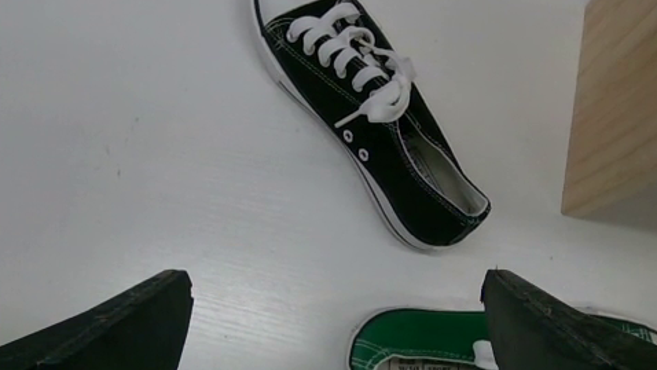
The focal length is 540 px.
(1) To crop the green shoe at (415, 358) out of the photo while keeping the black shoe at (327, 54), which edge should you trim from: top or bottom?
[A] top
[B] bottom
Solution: B
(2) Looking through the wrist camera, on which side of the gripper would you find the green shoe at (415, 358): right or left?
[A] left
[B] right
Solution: B
